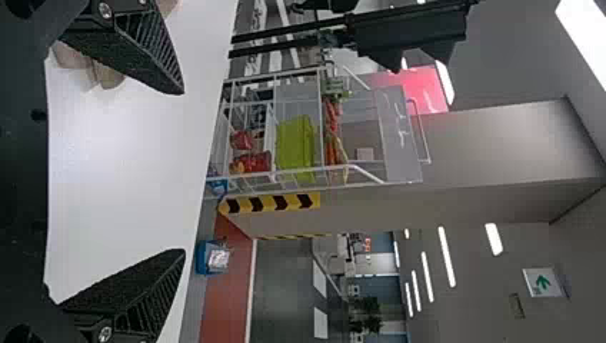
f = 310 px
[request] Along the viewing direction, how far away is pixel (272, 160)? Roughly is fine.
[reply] About 1.8 m.
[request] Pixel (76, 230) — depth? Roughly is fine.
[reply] About 0.3 m.
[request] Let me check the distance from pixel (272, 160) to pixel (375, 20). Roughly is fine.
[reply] About 1.2 m.
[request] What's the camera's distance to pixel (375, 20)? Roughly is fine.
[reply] About 2.0 m.
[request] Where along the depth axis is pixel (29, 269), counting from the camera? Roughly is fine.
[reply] About 0.1 m.
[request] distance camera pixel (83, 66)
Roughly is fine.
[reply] About 0.3 m.
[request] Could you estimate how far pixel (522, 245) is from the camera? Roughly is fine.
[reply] About 3.2 m.
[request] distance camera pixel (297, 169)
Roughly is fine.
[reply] About 1.6 m.
